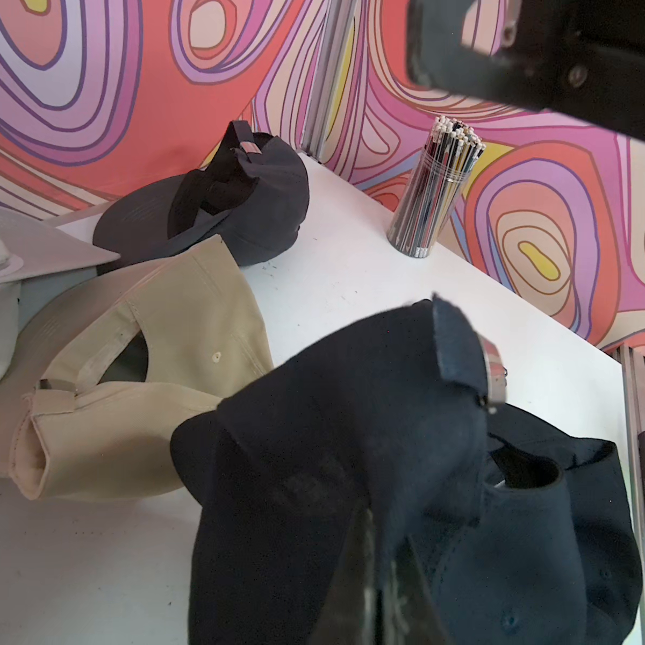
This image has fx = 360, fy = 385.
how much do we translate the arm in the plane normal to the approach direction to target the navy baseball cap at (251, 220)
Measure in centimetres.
left by 12.0 and up by 0.7
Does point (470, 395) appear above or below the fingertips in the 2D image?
above
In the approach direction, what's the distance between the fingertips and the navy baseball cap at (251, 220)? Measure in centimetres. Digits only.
29.5
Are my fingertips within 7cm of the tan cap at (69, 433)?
no
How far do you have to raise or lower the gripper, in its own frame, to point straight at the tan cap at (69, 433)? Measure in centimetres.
down by 4.2
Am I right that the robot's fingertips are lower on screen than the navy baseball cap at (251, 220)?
yes
